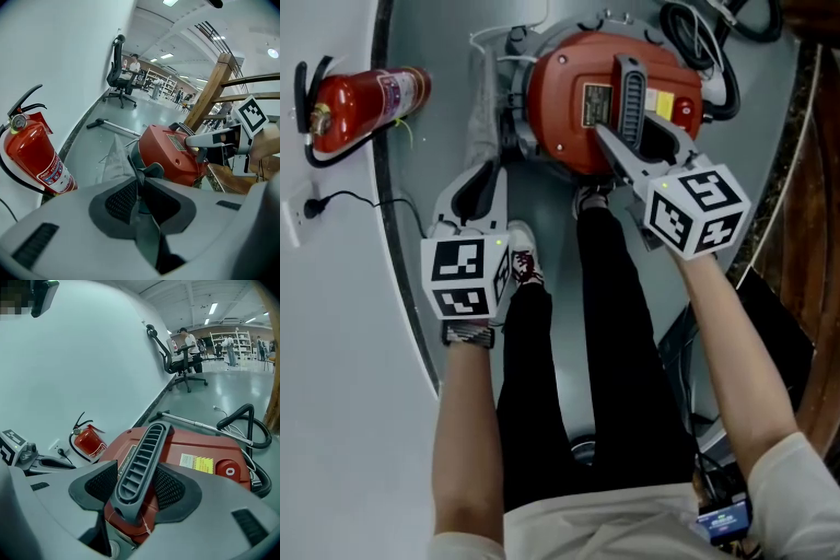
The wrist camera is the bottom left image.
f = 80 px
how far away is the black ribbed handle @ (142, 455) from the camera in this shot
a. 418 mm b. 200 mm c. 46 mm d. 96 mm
d
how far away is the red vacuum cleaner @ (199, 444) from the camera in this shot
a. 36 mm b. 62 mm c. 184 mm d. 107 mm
d
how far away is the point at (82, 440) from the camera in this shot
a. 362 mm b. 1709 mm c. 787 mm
a
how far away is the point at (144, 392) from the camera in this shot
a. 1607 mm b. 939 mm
b
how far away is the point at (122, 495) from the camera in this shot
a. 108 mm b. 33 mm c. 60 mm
c
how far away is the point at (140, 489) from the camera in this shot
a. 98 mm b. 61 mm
b
